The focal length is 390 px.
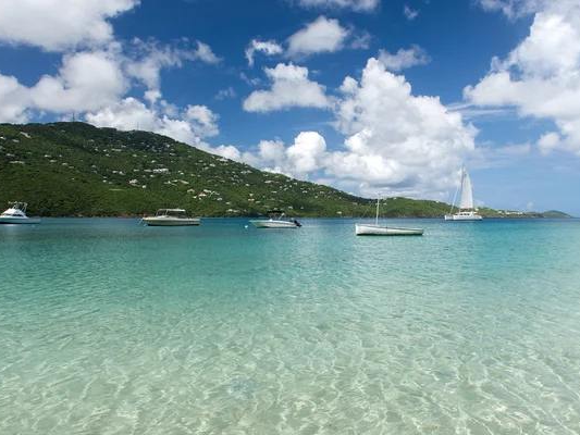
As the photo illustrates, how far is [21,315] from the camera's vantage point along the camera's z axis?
52.2 ft

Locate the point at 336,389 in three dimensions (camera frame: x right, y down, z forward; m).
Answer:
(1.11, 4.08, 9.14)

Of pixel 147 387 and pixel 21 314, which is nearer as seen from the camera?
pixel 147 387

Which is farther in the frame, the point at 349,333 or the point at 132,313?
the point at 132,313

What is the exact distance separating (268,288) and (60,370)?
42.2 feet

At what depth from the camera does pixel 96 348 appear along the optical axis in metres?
12.1

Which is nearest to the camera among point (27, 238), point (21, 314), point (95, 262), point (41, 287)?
point (21, 314)

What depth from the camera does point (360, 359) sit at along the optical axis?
11.1m

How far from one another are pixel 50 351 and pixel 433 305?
49.5 feet

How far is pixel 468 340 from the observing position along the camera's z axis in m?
12.6

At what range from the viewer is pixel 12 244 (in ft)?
167

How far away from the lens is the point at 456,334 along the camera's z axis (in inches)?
525

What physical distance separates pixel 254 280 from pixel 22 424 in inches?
704

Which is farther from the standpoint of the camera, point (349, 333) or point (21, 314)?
point (21, 314)

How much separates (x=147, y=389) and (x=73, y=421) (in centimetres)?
173

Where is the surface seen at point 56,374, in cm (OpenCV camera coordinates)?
(-601, 405, 1008)

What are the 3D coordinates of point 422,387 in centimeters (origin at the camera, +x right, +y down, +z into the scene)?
(317, 407, 921)

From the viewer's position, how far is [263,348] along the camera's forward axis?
39.7 feet

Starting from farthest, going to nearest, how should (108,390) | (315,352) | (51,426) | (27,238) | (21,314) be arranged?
(27,238) → (21,314) → (315,352) → (108,390) → (51,426)

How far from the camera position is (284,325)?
48.1 feet

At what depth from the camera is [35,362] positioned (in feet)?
35.9

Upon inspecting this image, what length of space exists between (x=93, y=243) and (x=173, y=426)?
2070 inches

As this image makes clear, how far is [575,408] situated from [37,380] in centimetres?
1242
